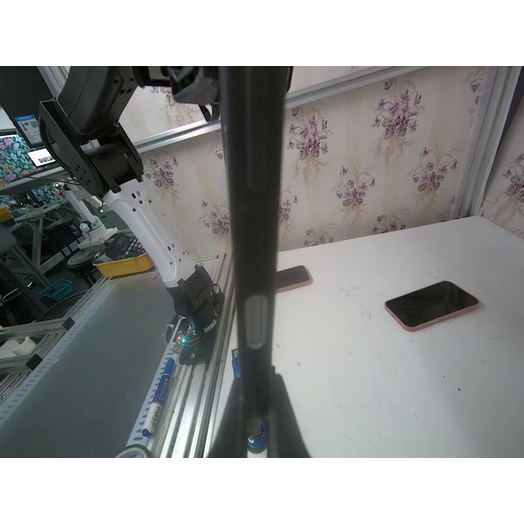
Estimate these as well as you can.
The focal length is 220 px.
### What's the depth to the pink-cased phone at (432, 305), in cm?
Close to 44.2 centimetres.

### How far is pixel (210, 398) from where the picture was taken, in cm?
Looks like 40.3 centimetres.

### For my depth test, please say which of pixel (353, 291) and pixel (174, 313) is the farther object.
Farther: pixel (174, 313)

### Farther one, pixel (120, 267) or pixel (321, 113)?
Pixel (120, 267), I'd say.

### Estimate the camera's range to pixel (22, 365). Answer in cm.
Pixel (22, 365) sits about 55.1 centimetres away.

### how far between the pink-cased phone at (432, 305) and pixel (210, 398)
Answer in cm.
It comes to 45.4 centimetres.

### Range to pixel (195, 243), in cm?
It's about 79.2 centimetres away.

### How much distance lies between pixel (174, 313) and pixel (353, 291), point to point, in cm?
It comes to 46.9 centimetres.

